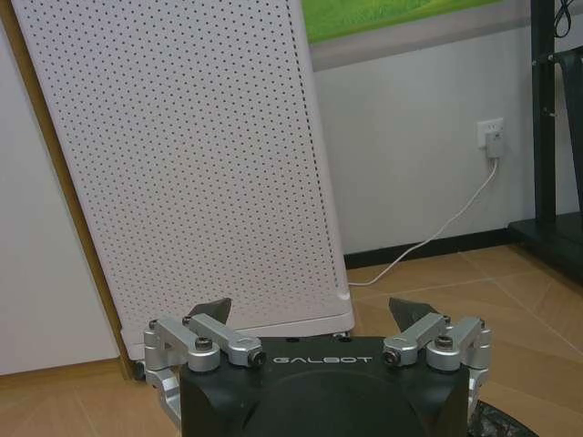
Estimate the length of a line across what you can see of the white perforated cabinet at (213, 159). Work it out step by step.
Actual span ≈ 54.0 cm
Edge pixels: (73, 183), (322, 141)
Span in pixels = √((322 − 73)² + (183 − 141)²) = 253 px
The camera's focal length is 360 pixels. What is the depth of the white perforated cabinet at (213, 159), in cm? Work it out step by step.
Distance from the camera = focal length × actual span ÷ span in pixels = 360 × 54.0 ÷ 253 = 76.8 cm
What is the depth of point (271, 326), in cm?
82.7
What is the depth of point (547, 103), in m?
1.003
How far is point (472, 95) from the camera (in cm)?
113.6
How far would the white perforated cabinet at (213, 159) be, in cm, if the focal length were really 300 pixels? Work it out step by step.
Distance from the camera = focal length × actual span ÷ span in pixels = 300 × 54.0 ÷ 253 = 64.0 cm
